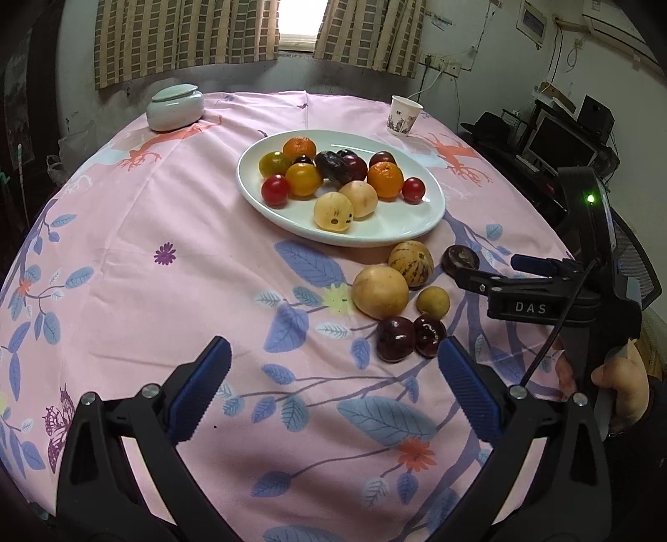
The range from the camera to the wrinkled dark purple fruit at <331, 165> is 25.4 cm.
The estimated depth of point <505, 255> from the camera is 28.8 cm.
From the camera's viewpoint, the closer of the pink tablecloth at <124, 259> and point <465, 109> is the pink tablecloth at <124, 259>.
